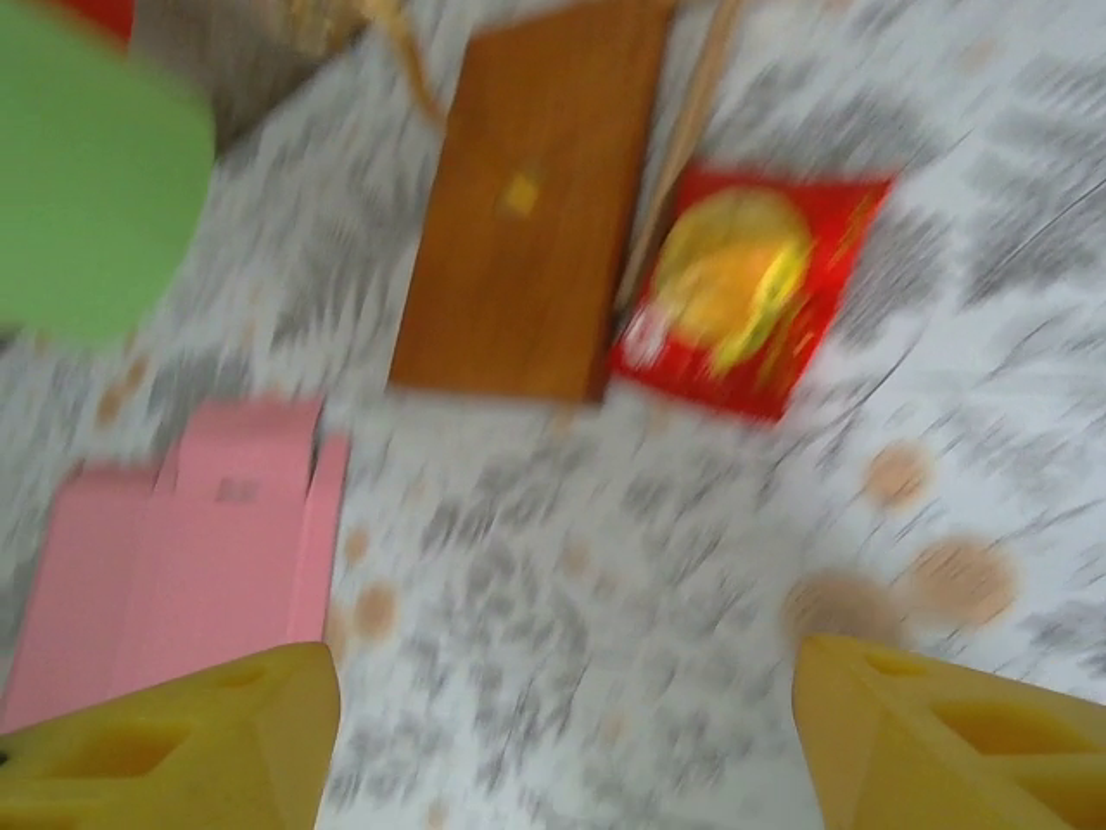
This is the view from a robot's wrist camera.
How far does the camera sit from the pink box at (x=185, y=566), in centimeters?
It's about 43.7cm away.
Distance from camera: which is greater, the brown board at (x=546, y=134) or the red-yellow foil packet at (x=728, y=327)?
My answer is the brown board.
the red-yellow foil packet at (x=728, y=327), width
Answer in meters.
Probably around 0.074m.
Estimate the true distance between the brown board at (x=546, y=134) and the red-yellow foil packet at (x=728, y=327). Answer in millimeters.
Estimated: 143mm.
